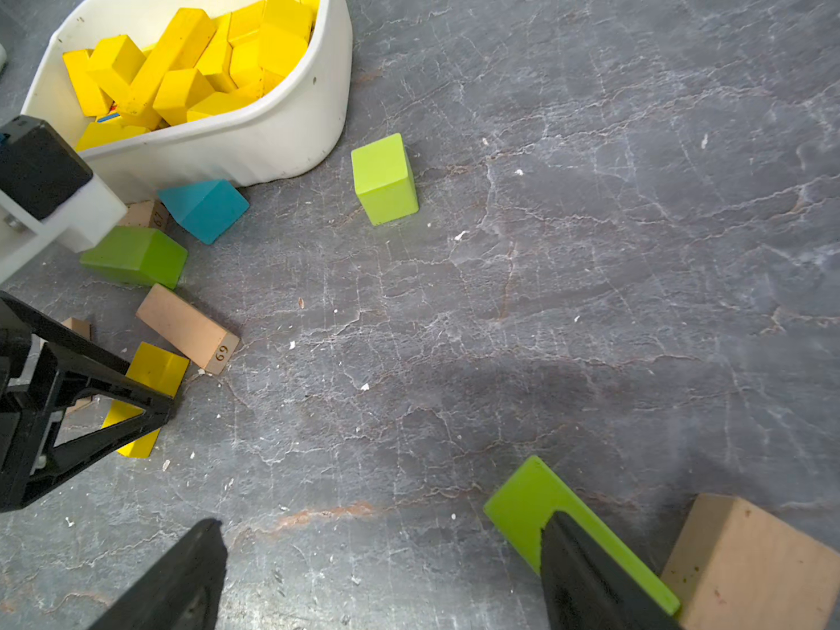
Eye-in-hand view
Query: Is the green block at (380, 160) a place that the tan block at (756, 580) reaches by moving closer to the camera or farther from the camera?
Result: farther
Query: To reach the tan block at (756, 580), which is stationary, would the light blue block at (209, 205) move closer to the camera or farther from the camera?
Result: closer
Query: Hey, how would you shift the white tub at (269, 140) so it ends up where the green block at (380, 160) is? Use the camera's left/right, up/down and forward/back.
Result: right 65 millimetres / down 17 millimetres / back 15 millimetres
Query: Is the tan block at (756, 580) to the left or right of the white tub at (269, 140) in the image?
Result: right
